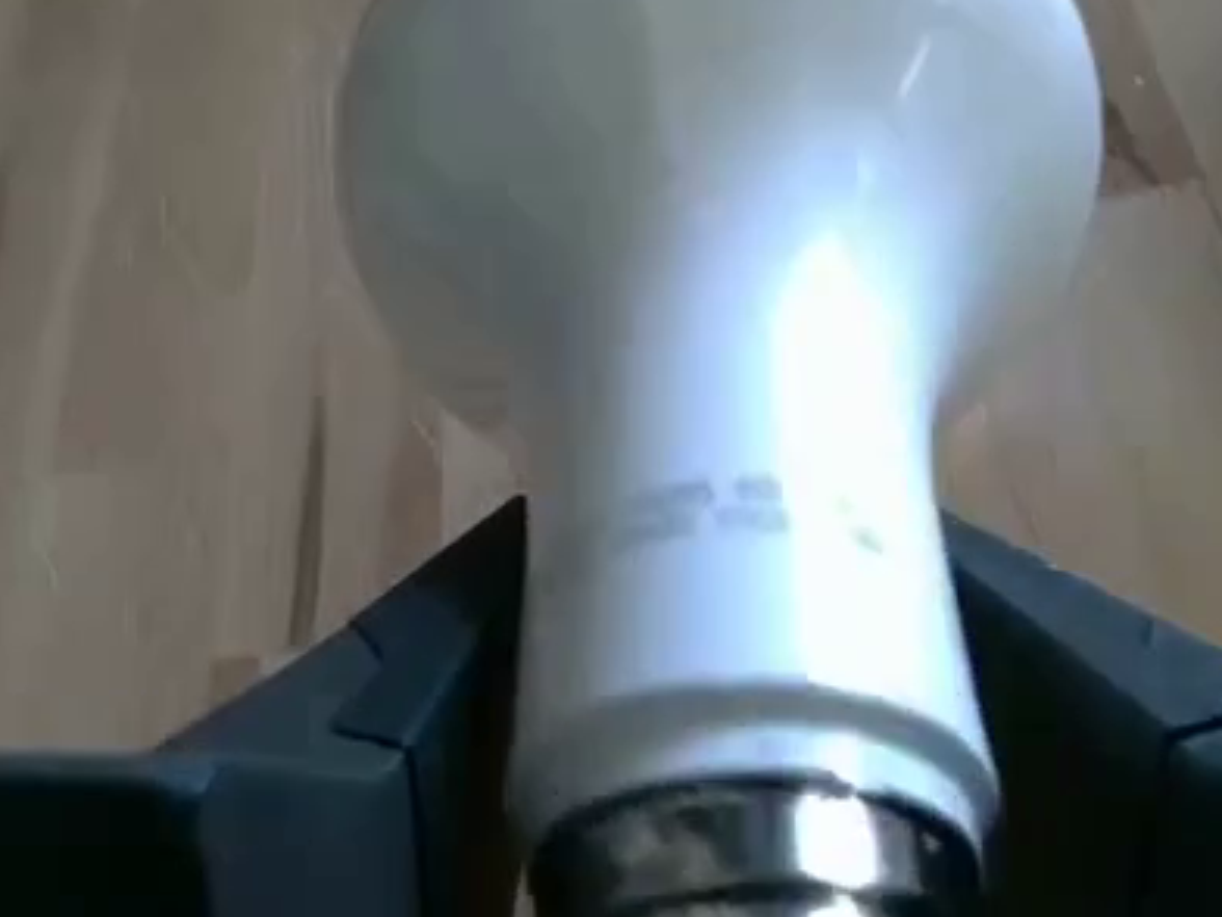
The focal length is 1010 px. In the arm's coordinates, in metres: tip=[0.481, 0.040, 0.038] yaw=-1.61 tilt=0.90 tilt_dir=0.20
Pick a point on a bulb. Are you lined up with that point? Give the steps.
Bulb: pixel (721, 95)
Where the gripper would land if lowered vertically: (724, 532)
Offset right in the picture ≈ 0.009 m
Offset up in the picture ≈ 0.023 m
Picture right, in the arm's axes = (cos(yaw), sin(yaw)) = (cos(-1.61), sin(-1.61)) = (-0.039, -0.999)
Picture up, in the arm's axes = (-sin(yaw), cos(yaw)) = (0.999, -0.039)
Move = offset right × picture right + offset up × picture up = 0.009 × (-0.039, -0.999) + 0.023 × (0.999, -0.039) = (0.023, -0.010) m
Goal = tip + move = (0.481, 0.040) + (0.023, -0.010) = (0.504, 0.030) m
Distance to move = √(0.023² + (-0.010)²) = 0.025 m
Lined up (within 0.02 m)? 0.025 ≥ 0.02, so no
